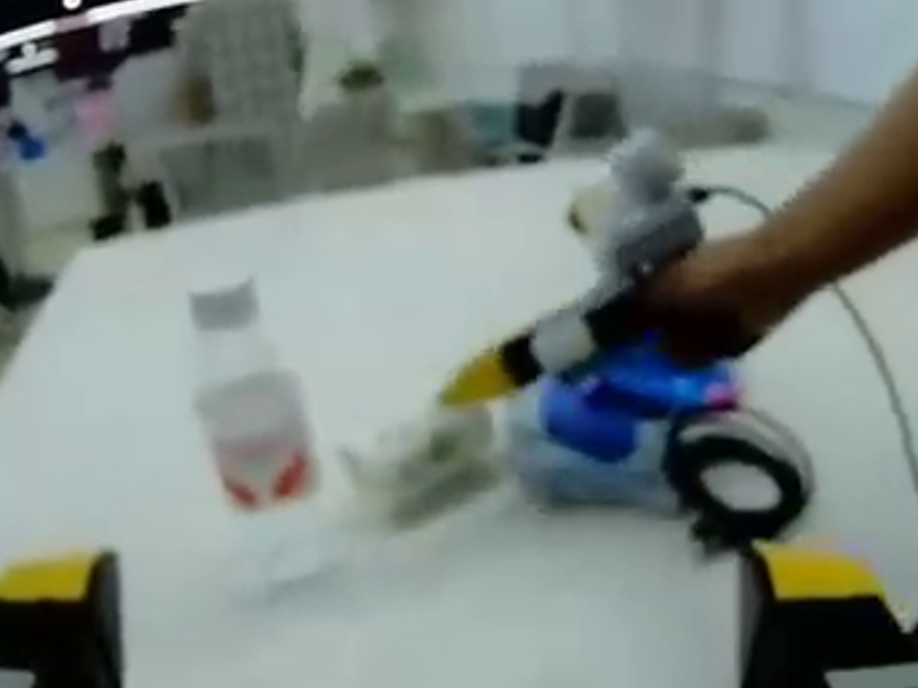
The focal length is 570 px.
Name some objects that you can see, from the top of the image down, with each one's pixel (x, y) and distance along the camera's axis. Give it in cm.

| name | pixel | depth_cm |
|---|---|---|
| white office chair | [577, 118] | 242.3 |
| white office chair | [220, 166] | 157.7 |
| clear plastic bottle | [249, 406] | 24.9 |
| blue plastic package | [599, 436] | 38.4 |
| black tape roll | [697, 446] | 36.0 |

